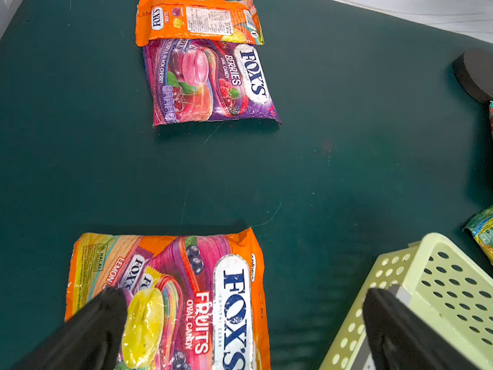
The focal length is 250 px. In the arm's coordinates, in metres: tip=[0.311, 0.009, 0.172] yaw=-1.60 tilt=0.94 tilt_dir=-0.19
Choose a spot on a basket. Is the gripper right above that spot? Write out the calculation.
Basket: at (456, 297)
Where the gripper would land: (209, 297)
Gap right in the picture ~ 0.237 m
Gap up in the picture ~ -0.001 m
Picture right, in the arm's axes = (cos(yaw), sin(yaw)) = (cos(-1.60), sin(-1.60)) = (-0.029, -1.000)
Picture up, in the arm's axes = (-sin(yaw), cos(yaw)) = (1.000, -0.029)
Move = gap right * picture right + gap up * picture up = 0.237 * (-0.029, -1.000) + (-0.001) * (1.000, -0.029) = (-0.008, -0.237) m
Target = tip + move = (0.311, 0.009) + (-0.008, -0.237) = (0.303, -0.228) m
Distance to move = sqrt((-0.008)**2 + (-0.237)**2) = 0.237 m
Lined up (within 0.02 m)? 0.237 >= 0.02, so no
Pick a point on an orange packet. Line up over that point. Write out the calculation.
Orange packet: at (182, 10)
Where the gripper would land: (209, 297)
Gap right in the picture ~ -0.055 m
Gap up in the picture ~ 0.318 m
Picture right, in the arm's axes = (cos(yaw), sin(yaw)) = (cos(-1.60), sin(-1.60)) = (-0.029, -1.000)
Picture up, in the arm's axes = (-sin(yaw), cos(yaw)) = (1.000, -0.029)
Move = gap right * picture right + gap up * picture up = -0.055 * (-0.029, -1.000) + 0.318 * (1.000, -0.029) = (0.320, 0.046) m
Target = tip + move = (0.311, 0.009) + (0.320, 0.046) = (0.631, 0.055) m
Distance to move = sqrt(0.320**2 + 0.046**2) = 0.323 m
Lined up already (within 0.02 m)? 0.323 >= 0.02, so no
